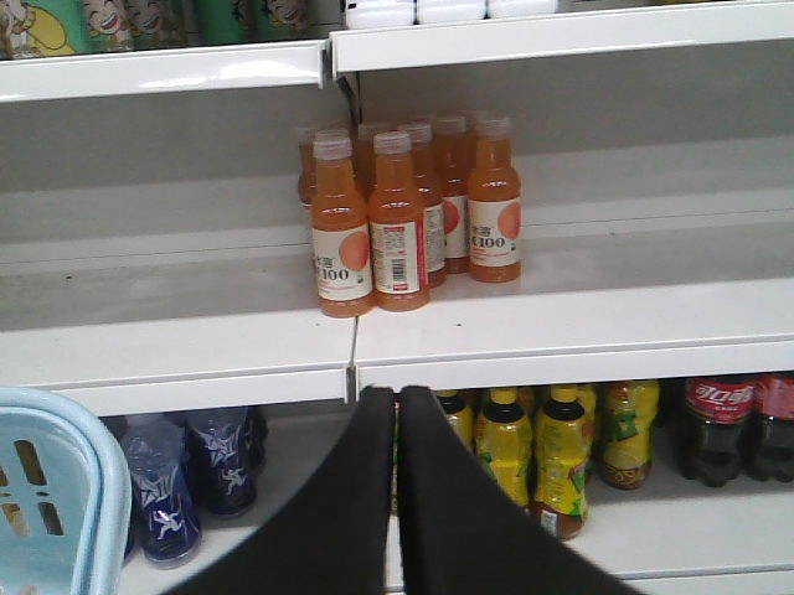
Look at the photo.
Before approaching the light blue basket, the arm must first move 14.2 cm to the left and 10.6 cm down.
Projected onto the approach axis, the distance from the fingertips to the light blue basket comes to 12.1 cm.
